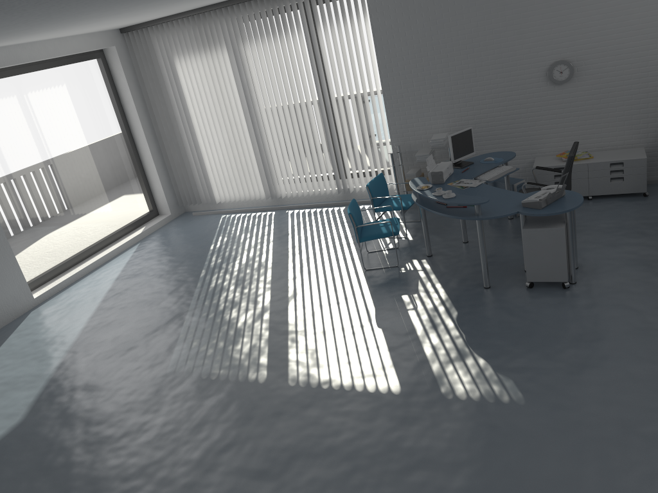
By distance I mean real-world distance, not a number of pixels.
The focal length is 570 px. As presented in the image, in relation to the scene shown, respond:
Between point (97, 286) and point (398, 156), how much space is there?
4.56 metres

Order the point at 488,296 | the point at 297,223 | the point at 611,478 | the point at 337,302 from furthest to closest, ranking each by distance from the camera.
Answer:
the point at 297,223
the point at 337,302
the point at 488,296
the point at 611,478

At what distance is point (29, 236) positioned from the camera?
788 centimetres

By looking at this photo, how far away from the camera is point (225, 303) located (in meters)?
6.41

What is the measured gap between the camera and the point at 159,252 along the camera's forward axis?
854 cm

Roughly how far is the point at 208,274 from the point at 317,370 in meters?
2.99

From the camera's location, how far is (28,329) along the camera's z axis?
690 centimetres

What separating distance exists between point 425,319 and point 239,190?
205 inches

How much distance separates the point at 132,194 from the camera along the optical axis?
966 cm

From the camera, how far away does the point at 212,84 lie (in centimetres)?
896

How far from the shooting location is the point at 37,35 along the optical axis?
22.2 ft

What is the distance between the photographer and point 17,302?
7336mm

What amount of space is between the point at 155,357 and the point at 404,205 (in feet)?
11.0

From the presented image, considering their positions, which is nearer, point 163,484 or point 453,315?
point 163,484

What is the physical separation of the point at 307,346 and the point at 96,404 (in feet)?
6.34

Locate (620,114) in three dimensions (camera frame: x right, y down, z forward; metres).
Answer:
(3.50, -1.59, 6.84)

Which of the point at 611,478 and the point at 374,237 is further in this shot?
the point at 374,237

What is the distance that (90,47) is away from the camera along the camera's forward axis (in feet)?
28.0

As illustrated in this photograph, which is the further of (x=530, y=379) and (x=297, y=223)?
(x=297, y=223)

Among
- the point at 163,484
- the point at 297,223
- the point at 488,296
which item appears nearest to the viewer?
the point at 163,484

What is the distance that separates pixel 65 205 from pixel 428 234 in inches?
215

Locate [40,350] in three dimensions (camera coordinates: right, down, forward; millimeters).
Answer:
(-3188, 1148, 6303)

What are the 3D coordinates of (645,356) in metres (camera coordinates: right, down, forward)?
(2.28, 0.79, 4.10)
